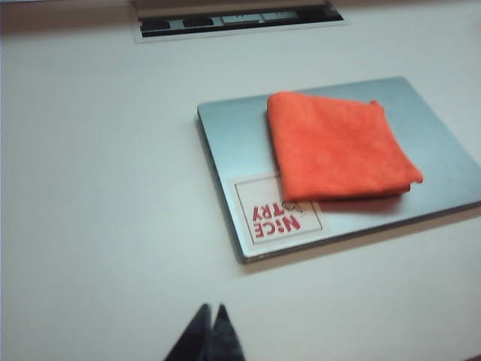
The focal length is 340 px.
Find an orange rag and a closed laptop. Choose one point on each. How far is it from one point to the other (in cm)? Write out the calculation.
Orange rag: pixel (337, 146), depth: about 40.7 cm
Closed laptop: pixel (443, 162), depth: about 43.0 cm
Gap across the image: about 13.8 cm
Depth gap = 43.0 - 40.7 = 2.3 cm
Total distance = sqrt(gap across the image^2 + depth gap^2) = sqrt(13.8^2 + 2.3^2) = 14.0 cm
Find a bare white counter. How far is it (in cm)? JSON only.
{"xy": [98, 188], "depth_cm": 38.7}
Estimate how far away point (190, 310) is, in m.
0.316
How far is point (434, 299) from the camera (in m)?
0.343
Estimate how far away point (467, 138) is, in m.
0.491
